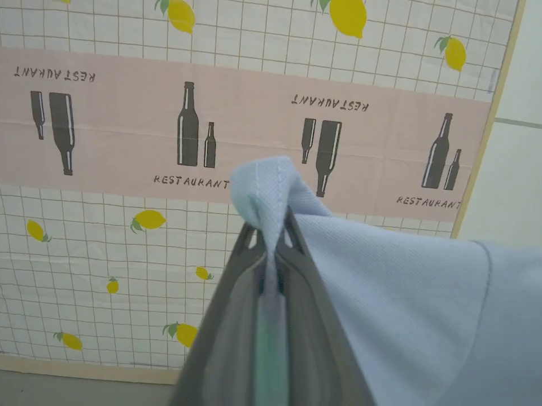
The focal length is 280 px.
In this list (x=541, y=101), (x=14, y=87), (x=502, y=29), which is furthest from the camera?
(x=541, y=101)

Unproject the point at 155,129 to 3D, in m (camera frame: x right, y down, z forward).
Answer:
(-0.237, -0.151, 0.555)

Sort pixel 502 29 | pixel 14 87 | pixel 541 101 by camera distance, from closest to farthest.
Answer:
pixel 14 87 < pixel 502 29 < pixel 541 101

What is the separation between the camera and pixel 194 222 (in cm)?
63.2

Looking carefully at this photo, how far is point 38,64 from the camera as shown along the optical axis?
1.609 ft

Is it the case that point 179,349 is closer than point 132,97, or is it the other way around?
point 132,97

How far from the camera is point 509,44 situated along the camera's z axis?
1.859 feet

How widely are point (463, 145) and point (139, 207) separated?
0.736 meters

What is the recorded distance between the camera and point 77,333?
0.712m

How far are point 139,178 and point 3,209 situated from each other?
327 mm

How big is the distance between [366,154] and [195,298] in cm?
53.5

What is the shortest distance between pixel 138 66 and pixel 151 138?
0.138 m

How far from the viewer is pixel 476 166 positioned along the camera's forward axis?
64.4 cm

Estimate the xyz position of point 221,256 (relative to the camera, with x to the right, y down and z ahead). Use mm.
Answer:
(-121, 129, 669)

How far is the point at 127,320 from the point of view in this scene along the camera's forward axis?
2.325 ft

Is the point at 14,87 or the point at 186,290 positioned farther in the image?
the point at 186,290

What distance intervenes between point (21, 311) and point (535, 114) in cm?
147.2

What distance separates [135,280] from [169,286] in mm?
83

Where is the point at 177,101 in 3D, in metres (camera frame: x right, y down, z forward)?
(-0.187, -0.203, 0.541)

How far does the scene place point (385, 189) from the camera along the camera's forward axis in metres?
0.645

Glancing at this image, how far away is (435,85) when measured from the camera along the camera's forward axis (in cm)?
57.8

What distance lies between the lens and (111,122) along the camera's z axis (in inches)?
21.31

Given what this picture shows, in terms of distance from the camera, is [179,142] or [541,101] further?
[541,101]
